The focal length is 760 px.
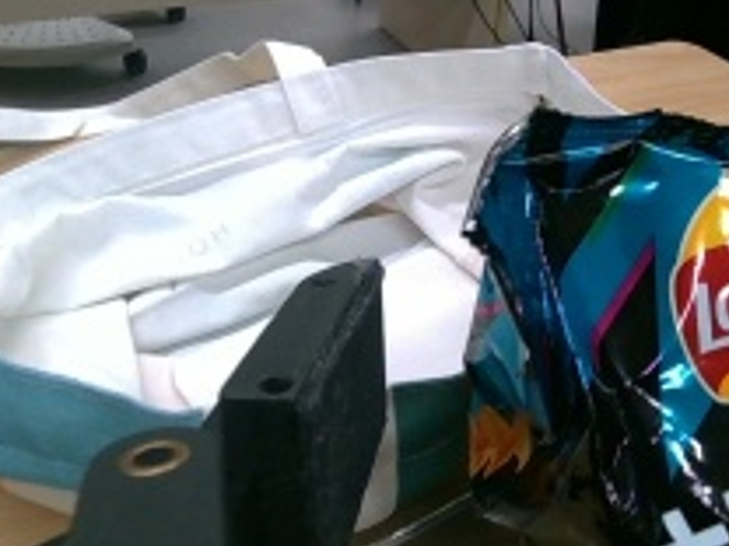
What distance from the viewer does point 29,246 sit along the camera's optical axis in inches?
13.20

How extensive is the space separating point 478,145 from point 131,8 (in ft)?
4.002

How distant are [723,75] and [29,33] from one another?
159.8cm

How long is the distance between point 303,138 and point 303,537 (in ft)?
1.090

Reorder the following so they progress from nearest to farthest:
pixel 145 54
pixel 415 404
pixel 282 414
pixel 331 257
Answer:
pixel 282 414 < pixel 415 404 < pixel 331 257 < pixel 145 54

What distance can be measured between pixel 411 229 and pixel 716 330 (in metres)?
0.267

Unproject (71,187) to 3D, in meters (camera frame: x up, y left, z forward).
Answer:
(0.038, 0.126, 0.362)

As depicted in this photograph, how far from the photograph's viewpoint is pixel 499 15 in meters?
1.692

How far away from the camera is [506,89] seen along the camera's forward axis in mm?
375

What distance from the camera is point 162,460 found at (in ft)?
0.232

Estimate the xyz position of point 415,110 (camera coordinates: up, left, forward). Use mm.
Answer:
(82, -27, 387)

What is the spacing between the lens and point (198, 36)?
208.5 centimetres

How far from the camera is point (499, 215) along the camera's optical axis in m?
0.161

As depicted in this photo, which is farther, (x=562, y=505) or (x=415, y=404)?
(x=415, y=404)

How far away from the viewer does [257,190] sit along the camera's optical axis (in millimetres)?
388

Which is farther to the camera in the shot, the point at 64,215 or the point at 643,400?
the point at 64,215

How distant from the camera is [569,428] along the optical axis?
0.490 feet

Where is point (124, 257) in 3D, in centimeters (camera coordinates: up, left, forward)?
(0.7, 10.6, 36.7)

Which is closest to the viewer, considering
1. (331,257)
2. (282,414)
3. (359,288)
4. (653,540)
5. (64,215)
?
(282,414)

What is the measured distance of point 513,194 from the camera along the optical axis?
0.522 feet

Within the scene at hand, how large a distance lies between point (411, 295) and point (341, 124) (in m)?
0.094

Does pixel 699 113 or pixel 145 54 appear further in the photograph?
pixel 145 54

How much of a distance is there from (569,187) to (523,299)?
2.6cm
